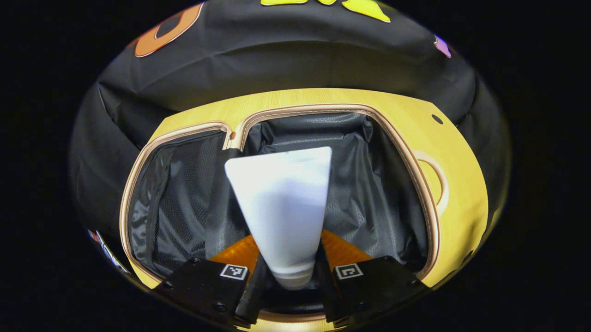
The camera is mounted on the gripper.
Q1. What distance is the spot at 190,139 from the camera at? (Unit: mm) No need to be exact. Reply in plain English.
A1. I'd estimate 212 millimeters.

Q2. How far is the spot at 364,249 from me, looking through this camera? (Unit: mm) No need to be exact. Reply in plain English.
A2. About 146 millimeters from the camera.

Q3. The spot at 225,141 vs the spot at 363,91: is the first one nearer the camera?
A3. yes

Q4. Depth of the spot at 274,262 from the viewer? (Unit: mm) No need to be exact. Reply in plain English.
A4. 86 millimeters, roughly.

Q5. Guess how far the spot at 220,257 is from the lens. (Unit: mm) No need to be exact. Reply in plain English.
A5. I'd estimate 78 millimeters.

